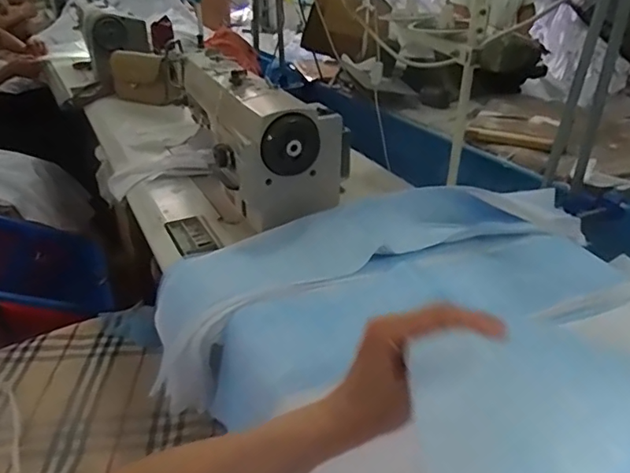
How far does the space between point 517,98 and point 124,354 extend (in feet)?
4.155

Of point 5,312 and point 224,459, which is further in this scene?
point 5,312

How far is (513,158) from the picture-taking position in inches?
48.72

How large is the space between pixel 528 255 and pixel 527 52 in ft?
3.166

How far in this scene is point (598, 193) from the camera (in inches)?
42.29

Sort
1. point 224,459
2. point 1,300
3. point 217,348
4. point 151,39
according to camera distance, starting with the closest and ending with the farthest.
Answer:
point 224,459
point 217,348
point 1,300
point 151,39

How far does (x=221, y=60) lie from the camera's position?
1.038 metres

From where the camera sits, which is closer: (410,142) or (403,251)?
(403,251)

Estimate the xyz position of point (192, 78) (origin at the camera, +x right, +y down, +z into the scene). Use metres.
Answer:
(-0.259, -0.333, 1.108)

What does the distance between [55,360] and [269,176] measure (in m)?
0.630

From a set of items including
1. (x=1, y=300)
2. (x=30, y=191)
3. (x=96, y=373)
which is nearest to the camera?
(x=96, y=373)

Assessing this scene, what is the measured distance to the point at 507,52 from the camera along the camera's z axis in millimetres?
1456

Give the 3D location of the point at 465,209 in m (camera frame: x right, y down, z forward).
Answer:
(0.253, -0.046, 0.885)

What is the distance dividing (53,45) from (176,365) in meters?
1.857

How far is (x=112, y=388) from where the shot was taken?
101.3 centimetres

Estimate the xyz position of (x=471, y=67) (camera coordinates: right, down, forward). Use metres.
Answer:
(0.246, -0.266, 0.826)

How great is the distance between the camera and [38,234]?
155.4 centimetres

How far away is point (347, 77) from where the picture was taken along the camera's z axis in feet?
5.731

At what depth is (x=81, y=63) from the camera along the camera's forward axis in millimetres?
2027

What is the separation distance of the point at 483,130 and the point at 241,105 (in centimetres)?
73.1

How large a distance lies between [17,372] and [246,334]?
0.671m

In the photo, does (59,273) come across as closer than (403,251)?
No

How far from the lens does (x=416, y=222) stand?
2.711 feet
